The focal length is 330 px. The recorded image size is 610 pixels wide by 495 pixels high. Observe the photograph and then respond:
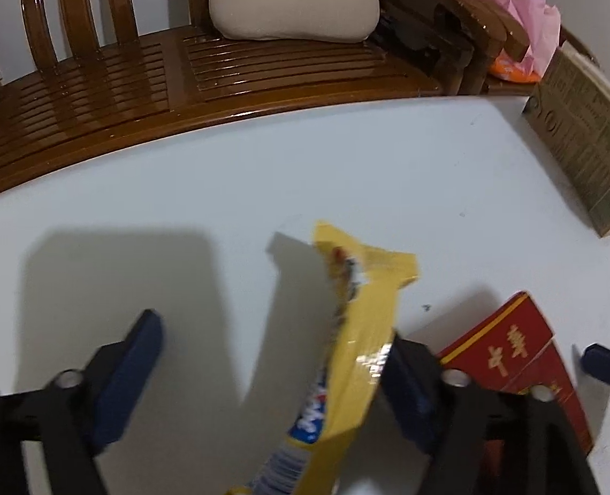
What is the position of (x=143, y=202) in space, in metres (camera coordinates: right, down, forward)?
(-0.078, -0.021, 0.145)

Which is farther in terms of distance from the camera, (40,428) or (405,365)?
(405,365)

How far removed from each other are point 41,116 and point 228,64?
437 mm

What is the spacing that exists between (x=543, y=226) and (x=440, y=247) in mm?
87

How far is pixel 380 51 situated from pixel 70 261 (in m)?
0.841

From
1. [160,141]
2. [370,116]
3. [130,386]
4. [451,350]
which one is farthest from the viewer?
[370,116]

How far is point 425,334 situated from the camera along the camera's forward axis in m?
0.127

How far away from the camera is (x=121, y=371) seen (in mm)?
75

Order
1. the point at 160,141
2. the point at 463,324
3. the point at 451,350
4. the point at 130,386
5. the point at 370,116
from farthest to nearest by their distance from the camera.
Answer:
the point at 370,116 → the point at 160,141 → the point at 463,324 → the point at 451,350 → the point at 130,386

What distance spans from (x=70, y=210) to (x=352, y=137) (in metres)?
0.162

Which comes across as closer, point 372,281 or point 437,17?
point 372,281

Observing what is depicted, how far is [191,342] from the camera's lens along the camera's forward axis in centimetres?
11.6

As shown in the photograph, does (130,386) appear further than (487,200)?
No

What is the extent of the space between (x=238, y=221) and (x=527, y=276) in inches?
6.02

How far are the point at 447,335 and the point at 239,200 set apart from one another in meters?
0.112

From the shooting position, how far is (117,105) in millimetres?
519

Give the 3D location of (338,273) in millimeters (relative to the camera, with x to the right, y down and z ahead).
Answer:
(11, 9, 109)

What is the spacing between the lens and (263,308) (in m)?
0.127

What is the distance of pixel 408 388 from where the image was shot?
0.080 m

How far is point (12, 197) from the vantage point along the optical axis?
0.136 metres

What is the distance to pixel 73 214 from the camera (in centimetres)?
13.6

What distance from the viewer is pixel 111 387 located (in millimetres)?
68

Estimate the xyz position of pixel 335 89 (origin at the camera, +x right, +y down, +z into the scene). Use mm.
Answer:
(68, -309, 592)
